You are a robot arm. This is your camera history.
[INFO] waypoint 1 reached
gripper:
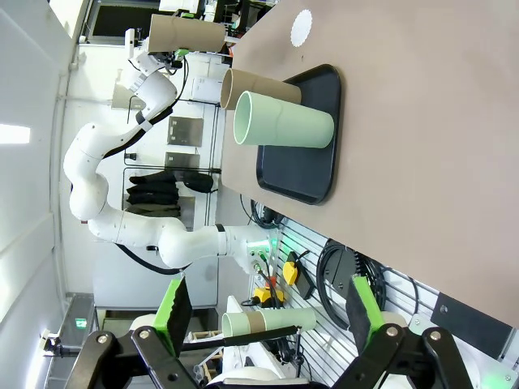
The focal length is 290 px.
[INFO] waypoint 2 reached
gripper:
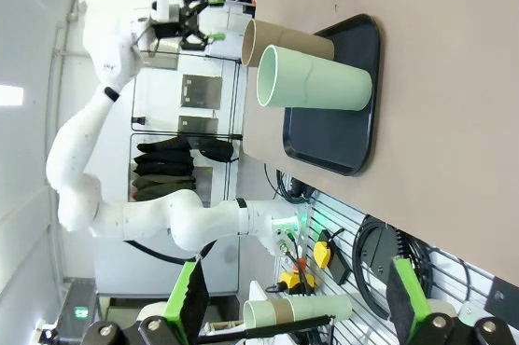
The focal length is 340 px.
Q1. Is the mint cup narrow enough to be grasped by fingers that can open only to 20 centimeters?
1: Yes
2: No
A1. 1

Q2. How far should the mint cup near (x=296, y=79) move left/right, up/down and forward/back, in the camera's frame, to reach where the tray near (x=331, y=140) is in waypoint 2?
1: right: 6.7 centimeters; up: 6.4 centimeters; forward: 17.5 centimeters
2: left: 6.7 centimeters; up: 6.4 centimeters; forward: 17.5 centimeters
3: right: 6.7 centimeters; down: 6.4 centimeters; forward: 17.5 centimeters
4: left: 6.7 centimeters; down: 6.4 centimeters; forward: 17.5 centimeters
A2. 3

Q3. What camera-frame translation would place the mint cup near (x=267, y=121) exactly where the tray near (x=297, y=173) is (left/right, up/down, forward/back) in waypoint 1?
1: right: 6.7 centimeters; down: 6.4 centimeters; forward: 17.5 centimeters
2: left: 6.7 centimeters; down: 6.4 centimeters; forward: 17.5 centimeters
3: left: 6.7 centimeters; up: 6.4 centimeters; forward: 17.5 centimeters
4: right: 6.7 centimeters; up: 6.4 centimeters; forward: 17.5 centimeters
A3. 1

